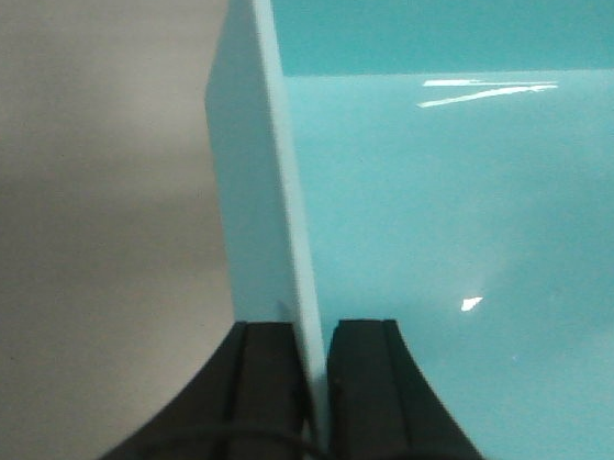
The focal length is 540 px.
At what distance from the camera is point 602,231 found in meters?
0.246

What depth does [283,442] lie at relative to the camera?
0.238 ft

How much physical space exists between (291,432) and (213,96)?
13.8 cm

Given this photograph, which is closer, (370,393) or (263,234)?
(370,393)

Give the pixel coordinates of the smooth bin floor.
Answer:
(461, 204)

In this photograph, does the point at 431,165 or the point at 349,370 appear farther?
the point at 431,165

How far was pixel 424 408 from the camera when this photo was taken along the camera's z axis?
7.9 cm

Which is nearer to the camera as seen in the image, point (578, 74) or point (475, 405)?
point (475, 405)

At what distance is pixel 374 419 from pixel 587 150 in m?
0.220

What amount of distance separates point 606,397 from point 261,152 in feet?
0.619

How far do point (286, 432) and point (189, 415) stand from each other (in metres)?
0.013

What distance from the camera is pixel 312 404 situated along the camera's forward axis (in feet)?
0.301

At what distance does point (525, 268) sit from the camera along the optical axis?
0.229m

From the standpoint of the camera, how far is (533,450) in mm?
208

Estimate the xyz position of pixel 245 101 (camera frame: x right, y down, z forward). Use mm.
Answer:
(-15, -32, 133)

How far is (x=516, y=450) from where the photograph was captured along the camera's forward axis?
0.676 feet

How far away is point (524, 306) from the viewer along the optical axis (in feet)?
0.736

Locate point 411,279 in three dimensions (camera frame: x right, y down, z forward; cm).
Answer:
(4.0, 1.9, 20.8)
